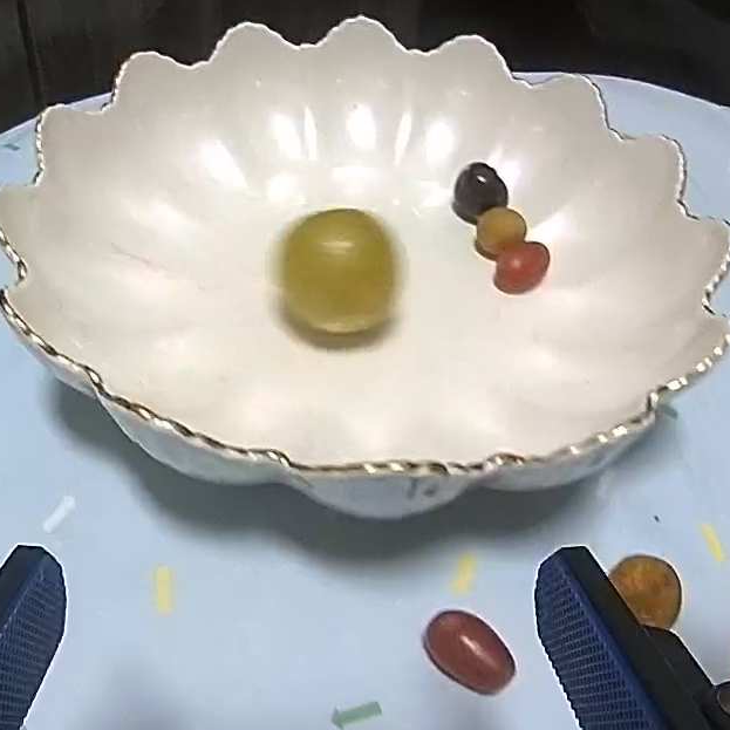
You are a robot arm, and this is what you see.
### In terms of depth, which comes first from the camera: the white scalloped bowl @ (142, 237) or the yellow-green fruit @ (338, 263)? Answer in a sentence.
The closer one is the yellow-green fruit.

### How far should the jaws open to grab the yellow-green fruit @ (338, 263)? Tell me briefly.
Around 4.2cm, I'd say.

